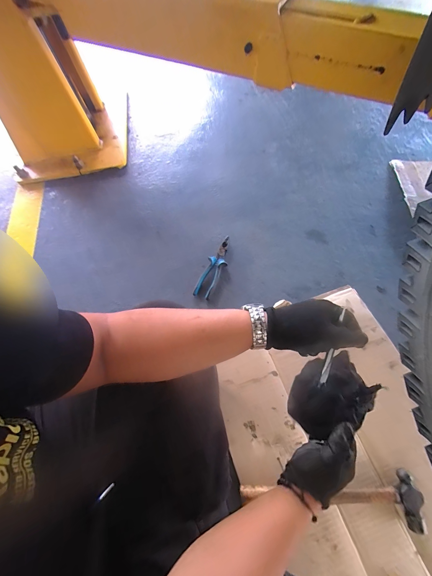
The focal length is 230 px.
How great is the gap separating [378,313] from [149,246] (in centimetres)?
66.1

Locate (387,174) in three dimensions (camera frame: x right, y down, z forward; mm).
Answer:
(555, -367, 758)

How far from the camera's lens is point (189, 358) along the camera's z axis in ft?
1.048

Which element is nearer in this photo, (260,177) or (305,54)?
(305,54)

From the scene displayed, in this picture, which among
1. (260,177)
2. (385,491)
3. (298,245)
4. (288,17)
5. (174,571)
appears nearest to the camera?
(174,571)

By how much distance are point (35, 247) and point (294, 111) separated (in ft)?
3.525

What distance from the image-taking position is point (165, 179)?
2.711ft

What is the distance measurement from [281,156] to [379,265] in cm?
51.0

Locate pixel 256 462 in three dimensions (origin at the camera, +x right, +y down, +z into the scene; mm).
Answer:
(84, 366, 492)

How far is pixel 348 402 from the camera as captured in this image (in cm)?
38.7

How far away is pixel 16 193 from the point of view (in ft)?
2.720

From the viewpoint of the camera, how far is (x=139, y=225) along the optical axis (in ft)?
2.505

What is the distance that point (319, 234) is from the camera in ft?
2.331

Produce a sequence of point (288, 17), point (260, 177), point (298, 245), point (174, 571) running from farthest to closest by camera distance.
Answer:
point (260, 177), point (298, 245), point (288, 17), point (174, 571)

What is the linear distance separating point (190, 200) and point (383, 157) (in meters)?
0.675

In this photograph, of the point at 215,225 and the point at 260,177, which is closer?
the point at 215,225

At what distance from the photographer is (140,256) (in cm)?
72.0

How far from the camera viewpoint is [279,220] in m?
0.737

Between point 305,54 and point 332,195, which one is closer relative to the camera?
point 305,54

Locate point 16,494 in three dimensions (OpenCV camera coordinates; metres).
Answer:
(-0.168, 0.173, 0.196)

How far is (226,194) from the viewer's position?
0.784 m

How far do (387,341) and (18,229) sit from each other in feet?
3.659

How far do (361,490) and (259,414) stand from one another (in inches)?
8.88
